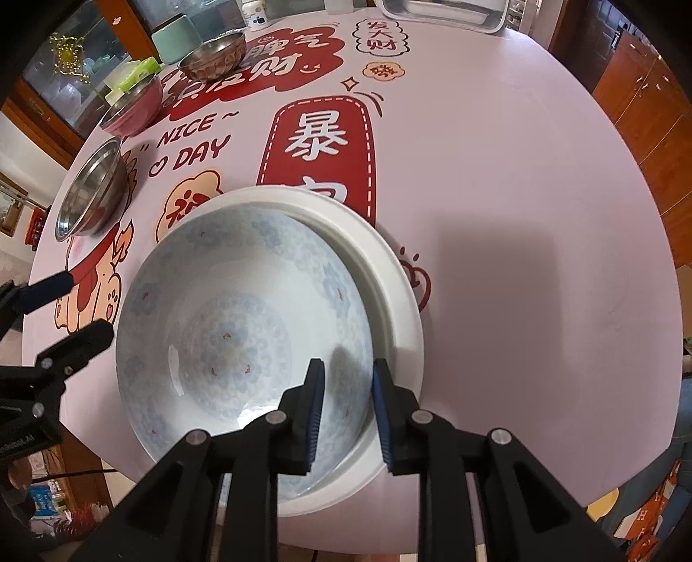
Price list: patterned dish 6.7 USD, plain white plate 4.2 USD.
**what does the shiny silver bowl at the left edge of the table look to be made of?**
Metal, probably stainless steel

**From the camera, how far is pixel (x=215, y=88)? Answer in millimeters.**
256

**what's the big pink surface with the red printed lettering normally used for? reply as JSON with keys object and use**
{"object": "table", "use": "holding dishes and eating meals"}

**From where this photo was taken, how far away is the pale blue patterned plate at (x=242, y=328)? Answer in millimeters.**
154

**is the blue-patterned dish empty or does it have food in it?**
The blue-patterned dish is empty.

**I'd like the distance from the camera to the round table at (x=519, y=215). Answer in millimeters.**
168

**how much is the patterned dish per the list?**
The patterned dish is 6.7 USD.

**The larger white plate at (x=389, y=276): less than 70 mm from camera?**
nope

